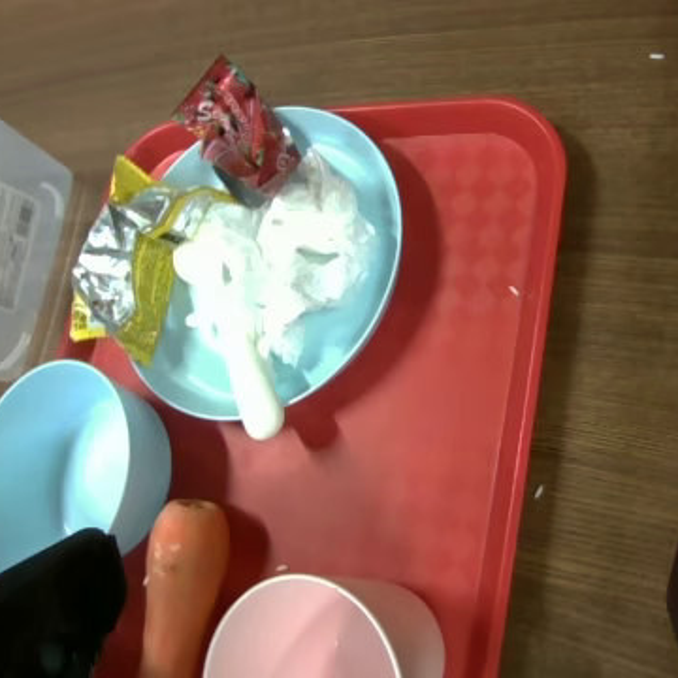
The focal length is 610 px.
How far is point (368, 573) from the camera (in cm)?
28.7
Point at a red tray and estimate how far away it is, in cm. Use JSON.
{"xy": [377, 496], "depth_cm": 29.6}
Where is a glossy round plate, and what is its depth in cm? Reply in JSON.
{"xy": [183, 375], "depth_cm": 35.4}
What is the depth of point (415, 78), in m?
0.358
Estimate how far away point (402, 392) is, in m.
0.305
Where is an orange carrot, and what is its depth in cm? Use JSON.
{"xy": [189, 539], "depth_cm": 28.8}
